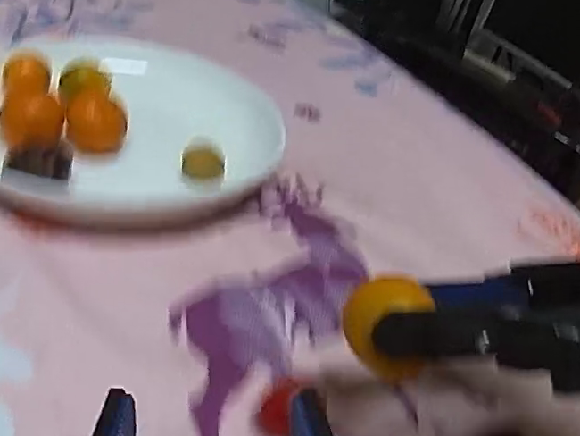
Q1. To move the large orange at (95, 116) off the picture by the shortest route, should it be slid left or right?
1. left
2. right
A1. 1.

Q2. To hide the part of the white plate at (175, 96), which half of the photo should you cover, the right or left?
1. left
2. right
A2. 1.

